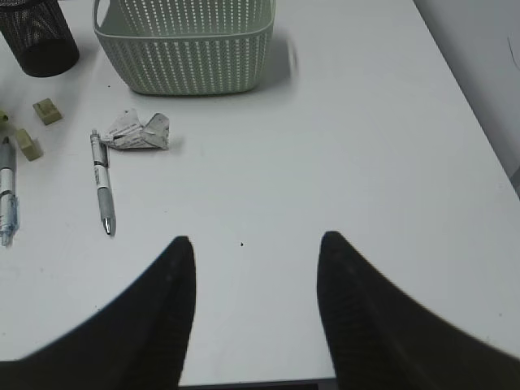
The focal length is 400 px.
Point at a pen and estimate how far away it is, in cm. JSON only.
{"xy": [101, 183], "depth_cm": 41.8}
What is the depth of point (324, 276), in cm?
11.1
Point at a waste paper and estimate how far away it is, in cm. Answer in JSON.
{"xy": [138, 132], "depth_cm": 44.5}
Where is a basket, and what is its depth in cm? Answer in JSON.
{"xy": [184, 45], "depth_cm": 43.2}
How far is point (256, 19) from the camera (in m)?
0.548
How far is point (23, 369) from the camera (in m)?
0.060
